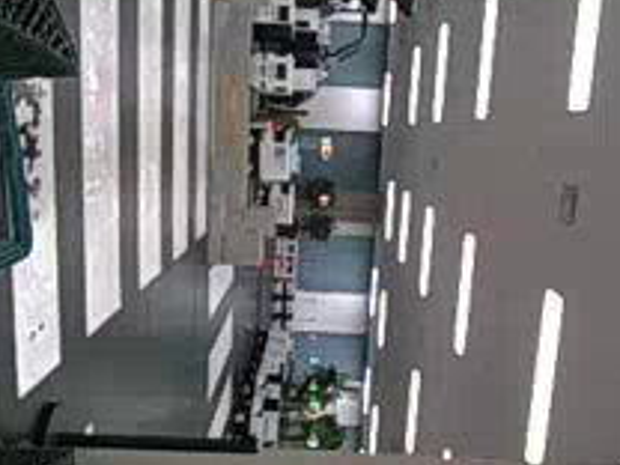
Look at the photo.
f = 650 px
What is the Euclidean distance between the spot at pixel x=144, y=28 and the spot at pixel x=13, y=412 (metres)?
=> ~2.473 metres
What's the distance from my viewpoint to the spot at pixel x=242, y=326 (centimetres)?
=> 1015.6 centimetres or so.
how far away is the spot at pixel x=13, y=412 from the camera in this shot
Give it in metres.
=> Depth: 2.381 metres.
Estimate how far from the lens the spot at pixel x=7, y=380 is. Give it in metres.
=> Roughly 2.338 metres from the viewpoint.
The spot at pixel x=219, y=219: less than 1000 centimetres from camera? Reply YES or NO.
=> YES
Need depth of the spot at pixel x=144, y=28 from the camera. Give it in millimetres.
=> 3957 millimetres from the camera.
